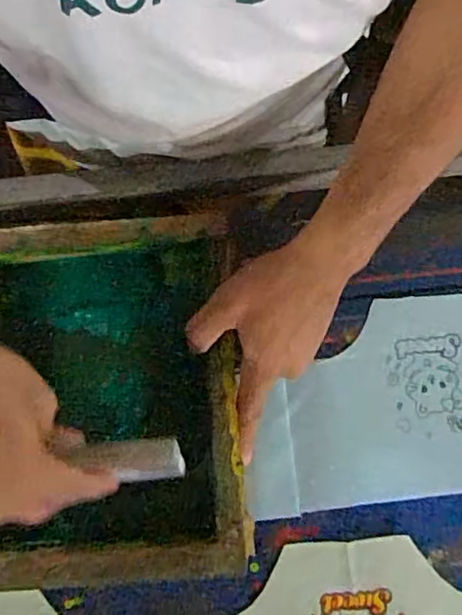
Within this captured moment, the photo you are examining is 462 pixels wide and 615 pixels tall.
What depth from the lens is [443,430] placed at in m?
0.508

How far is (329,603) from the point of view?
1.603 feet

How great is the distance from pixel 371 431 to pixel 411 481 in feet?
0.158

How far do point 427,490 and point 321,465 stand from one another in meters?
0.087

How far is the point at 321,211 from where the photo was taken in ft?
1.430

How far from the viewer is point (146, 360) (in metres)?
0.488

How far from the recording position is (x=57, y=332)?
0.489 m

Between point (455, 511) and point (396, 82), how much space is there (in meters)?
0.339

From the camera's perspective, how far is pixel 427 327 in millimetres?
516

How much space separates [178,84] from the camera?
354 millimetres

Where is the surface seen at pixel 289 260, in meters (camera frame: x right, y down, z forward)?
(0.042, -0.035, 0.436)

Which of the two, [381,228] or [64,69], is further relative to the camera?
[381,228]

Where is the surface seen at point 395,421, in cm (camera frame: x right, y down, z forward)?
(13.3, 9.1, 50.7)

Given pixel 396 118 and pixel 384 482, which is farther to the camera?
pixel 384 482

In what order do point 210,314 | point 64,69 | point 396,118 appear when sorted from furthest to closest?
1. point 210,314
2. point 396,118
3. point 64,69

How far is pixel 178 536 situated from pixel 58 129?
35.3cm

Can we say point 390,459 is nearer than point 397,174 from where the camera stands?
No

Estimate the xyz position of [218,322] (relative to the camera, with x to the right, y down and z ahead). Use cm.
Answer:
(-0.9, 1.0, 44.4)

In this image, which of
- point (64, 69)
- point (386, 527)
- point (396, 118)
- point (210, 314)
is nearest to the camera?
point (64, 69)

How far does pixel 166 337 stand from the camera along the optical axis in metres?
0.488

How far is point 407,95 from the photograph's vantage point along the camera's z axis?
40.3cm

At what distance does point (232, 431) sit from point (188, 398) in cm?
4.4

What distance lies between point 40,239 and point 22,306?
58 millimetres
